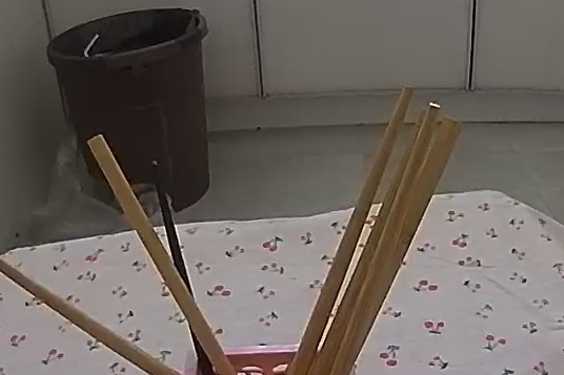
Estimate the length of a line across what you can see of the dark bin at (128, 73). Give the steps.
True span ≈ 22.4 cm
Edges: (64, 110), (204, 108)
Apparent span = √((204 - 64)² + (110 - 108)²) = 140 px
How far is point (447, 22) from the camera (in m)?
1.130
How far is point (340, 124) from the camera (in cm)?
127.1
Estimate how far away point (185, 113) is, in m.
0.992
